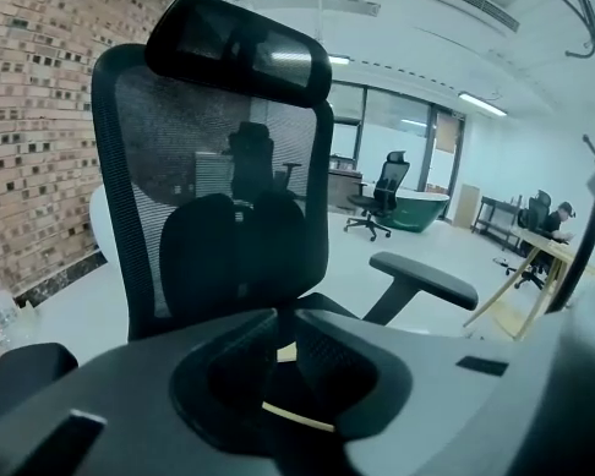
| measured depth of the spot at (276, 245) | 0.437 m |
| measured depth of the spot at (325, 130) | 0.484 m |
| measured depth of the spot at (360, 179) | 3.790 m |
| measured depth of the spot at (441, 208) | 3.219 m |
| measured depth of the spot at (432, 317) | 1.497 m |
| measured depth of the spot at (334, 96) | 4.093 m |
